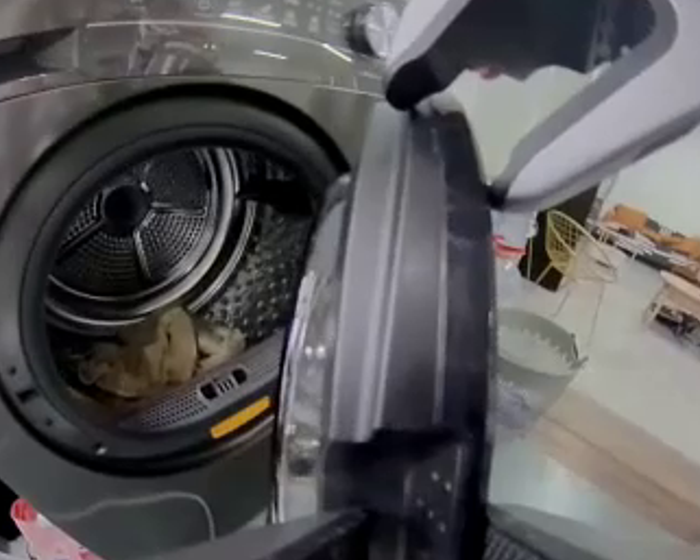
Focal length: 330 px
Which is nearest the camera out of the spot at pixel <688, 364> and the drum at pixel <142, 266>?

the drum at pixel <142, 266>

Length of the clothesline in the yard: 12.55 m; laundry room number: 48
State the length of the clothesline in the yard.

12.55 m

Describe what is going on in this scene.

A dark grey front-loading laundry machine stands open, with crumpled beige cloth at the bottom of its drum. A white and black robotic part is at the upper edge of its round door. In the background are a grey basket, a yellow wire chair and some other furniture on a pale floor.

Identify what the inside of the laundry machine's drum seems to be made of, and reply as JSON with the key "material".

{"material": "metal"}

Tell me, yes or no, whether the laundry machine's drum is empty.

No, there is cloth in it.

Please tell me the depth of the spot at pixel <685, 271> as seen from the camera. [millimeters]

3184 mm

